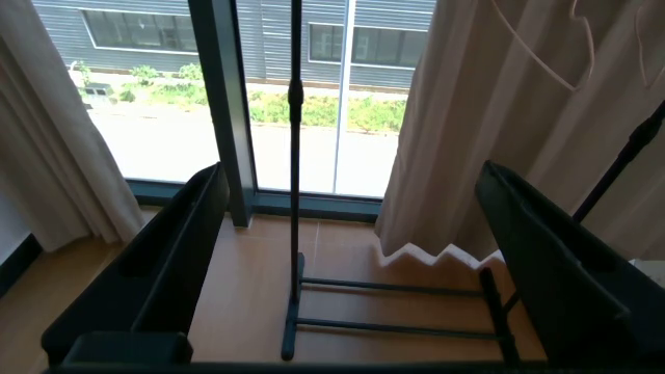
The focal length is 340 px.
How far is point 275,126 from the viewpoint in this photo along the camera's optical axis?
1.38m

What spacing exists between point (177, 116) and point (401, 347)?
3.993 ft

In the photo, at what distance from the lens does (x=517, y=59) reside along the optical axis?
866 mm

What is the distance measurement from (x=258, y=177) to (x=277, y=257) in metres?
0.39

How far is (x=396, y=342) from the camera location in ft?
3.96

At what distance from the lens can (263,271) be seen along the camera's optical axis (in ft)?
4.53

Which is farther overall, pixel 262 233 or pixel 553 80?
pixel 262 233

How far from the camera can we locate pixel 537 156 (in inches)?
41.68

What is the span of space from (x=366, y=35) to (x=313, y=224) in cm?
83.5

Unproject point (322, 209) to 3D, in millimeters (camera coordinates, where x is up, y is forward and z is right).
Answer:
(-109, 1556, -27)

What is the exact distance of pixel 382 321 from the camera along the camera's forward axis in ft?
4.14

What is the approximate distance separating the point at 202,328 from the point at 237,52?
0.97 m

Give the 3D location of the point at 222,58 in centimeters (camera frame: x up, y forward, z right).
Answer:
(37.9, 102.1, -31.6)

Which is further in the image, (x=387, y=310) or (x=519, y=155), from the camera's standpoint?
(x=387, y=310)

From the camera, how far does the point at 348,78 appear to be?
3.981 ft

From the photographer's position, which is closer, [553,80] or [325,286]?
[553,80]

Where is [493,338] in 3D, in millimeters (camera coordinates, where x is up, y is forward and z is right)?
(-554, 1222, 595)

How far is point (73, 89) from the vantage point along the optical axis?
1039 millimetres

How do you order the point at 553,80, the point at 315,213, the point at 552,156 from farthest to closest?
1. the point at 315,213
2. the point at 552,156
3. the point at 553,80

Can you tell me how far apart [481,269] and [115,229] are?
151.3 cm

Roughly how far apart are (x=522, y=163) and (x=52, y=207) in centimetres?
173.9

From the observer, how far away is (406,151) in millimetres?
1081

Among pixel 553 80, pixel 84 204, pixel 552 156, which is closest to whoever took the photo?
pixel 553 80
